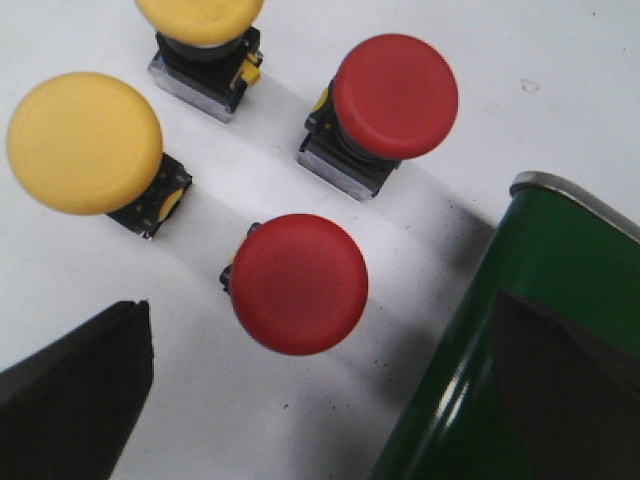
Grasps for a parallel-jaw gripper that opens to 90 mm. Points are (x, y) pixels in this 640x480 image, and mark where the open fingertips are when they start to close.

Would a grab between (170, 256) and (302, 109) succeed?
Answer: No

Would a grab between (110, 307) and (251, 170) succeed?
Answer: No

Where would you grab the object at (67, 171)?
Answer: [[34, 235], [184, 104]]

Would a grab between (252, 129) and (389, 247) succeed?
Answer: No

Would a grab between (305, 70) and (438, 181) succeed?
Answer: Yes

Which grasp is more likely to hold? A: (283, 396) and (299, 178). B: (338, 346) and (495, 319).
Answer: A

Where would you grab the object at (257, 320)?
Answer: [[280, 193], [297, 377]]

